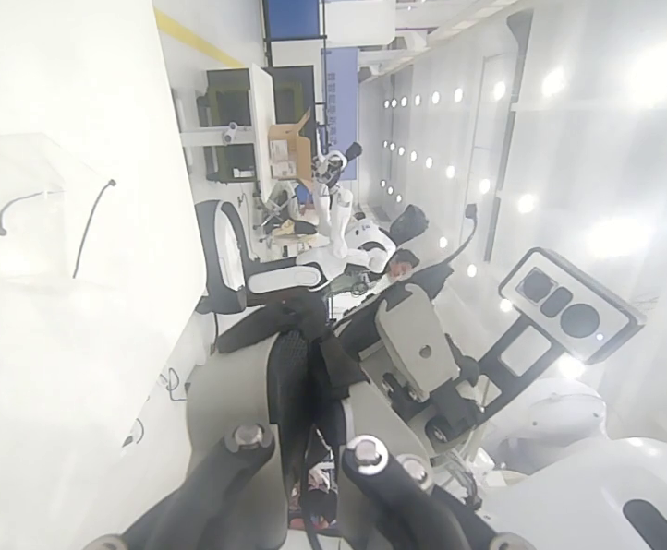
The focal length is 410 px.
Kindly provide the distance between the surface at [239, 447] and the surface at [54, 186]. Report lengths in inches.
Close to 13.7 inches.
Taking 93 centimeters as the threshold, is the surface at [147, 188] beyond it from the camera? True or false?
false
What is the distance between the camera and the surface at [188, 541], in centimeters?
6.7 centimeters, roughly.
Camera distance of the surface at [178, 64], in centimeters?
Depth: 274.4 centimeters.
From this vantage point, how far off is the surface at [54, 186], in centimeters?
34.8 centimeters from the camera.
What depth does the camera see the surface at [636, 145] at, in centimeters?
It's 426.5 centimeters away.
